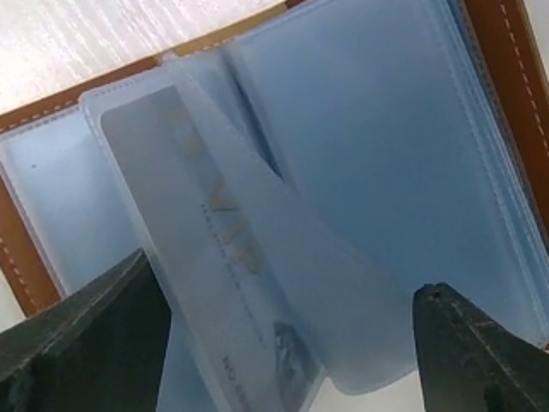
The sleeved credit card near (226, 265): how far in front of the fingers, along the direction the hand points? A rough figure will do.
About 1 cm, forward only.
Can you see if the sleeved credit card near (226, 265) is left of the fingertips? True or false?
True
